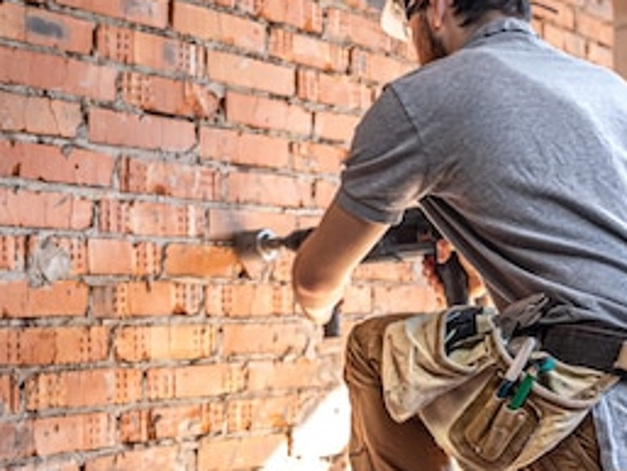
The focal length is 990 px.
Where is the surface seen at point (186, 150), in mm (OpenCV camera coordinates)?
(-307, -204, 2416)

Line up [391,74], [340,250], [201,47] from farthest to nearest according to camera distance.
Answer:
[391,74] → [201,47] → [340,250]

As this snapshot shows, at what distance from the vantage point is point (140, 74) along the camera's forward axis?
2.33 meters

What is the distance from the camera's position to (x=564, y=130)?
1.52 m

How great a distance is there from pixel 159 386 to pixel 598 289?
117cm

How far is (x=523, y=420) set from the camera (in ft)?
4.77

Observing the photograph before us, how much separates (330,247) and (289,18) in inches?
45.8

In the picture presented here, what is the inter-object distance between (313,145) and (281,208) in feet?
0.77

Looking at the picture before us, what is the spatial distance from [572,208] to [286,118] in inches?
51.9

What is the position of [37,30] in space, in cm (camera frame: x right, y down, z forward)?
(-59, -43, 213)

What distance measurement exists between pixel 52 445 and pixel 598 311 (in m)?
1.20

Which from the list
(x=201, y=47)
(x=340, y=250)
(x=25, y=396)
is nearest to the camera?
(x=340, y=250)

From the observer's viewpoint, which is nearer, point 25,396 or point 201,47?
point 25,396

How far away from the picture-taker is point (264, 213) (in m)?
2.61

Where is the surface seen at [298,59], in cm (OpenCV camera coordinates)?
(-4, -47, 276)

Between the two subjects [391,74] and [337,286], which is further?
[391,74]

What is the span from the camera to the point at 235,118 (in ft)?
8.37

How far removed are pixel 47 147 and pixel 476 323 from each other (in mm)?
1068

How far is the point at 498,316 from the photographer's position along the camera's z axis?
1531mm

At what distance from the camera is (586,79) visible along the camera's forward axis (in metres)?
1.61

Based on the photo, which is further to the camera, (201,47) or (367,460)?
(201,47)

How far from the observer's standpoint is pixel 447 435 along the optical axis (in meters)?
1.54

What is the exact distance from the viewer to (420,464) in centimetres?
169
